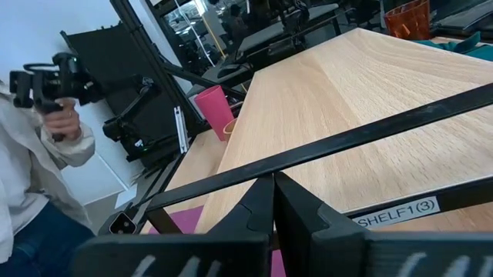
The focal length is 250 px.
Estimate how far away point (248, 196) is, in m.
0.078
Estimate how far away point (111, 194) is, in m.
3.266
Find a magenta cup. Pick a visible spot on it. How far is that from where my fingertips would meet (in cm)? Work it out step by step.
Where the fingertips would meet: at (275, 181), depth ≈ 10.9 cm
Magenta cup: at (211, 102), depth ≈ 62.0 cm
Ahead = object depth − fingertip depth = 62.0 − 10.9 = 51.1 cm
Right of the fingertips ≈ -11.0 cm
Down from the fingertips ≈ -10.8 cm
Straight-line distance = √(ahead² + right² + down²) = √(51.1² + (-11.0)² + (-10.8)²) = 53.4 cm
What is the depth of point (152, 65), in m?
0.718
